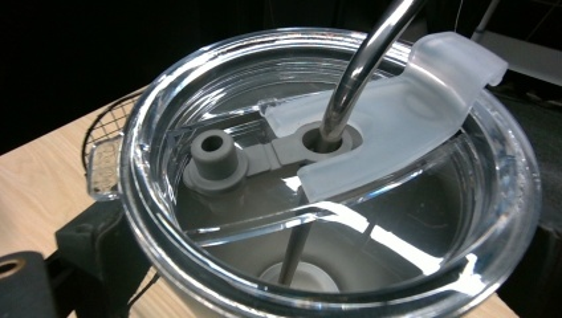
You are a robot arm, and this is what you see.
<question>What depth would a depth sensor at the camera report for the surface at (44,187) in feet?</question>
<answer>Approximately 1.4 ft</answer>
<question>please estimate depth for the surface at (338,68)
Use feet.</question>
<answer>Approximately 0.4 ft</answer>
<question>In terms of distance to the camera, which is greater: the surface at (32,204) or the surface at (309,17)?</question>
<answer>The surface at (309,17)</answer>
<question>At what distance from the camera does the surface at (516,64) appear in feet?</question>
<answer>Approximately 4.9 ft</answer>
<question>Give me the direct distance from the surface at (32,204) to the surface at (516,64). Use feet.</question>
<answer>Approximately 6.5 ft</answer>
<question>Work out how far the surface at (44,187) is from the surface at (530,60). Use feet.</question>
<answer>Approximately 6.6 ft</answer>
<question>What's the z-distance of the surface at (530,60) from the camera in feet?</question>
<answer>Approximately 4.8 ft</answer>
